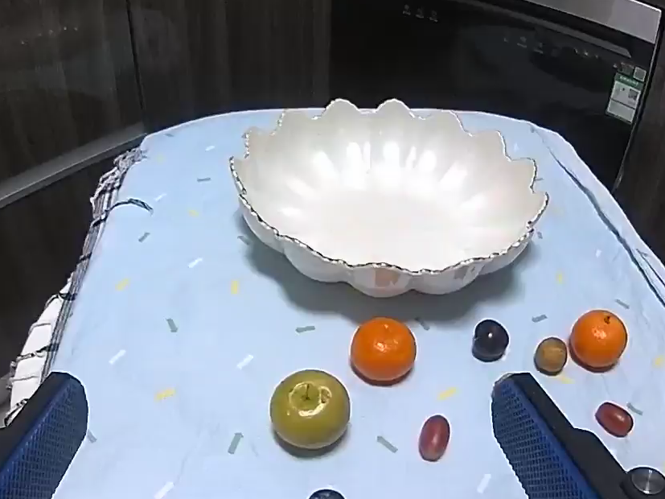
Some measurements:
For an observer way out past the dishwasher and the green apple, facing the camera, which would be the background object, the dishwasher or the green apple?
Answer: the green apple
Wedging a spacer between the green apple and the dishwasher, should it be placed just left or right of the green apple in the image?
Answer: right
Suppose the dishwasher and the green apple were shifted, keeping their distances from the camera, so it looked straight through both. Which would be at the back, the green apple or the dishwasher?
Answer: the dishwasher
Would a gripper entering from the right border of the photo reach the dishwasher sooner than one entering from the left border?
Answer: yes
Scanning the photo bottom row first and moving up, which gets encountered earlier, the green apple or the dishwasher?
Answer: the green apple
